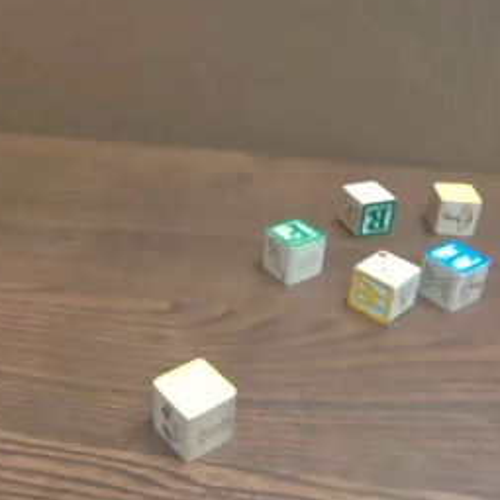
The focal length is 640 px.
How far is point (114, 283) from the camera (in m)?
0.426
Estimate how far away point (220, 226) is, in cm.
49.5
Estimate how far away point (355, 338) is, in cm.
38.2
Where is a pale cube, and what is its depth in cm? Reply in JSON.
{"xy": [193, 393], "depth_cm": 29.7}
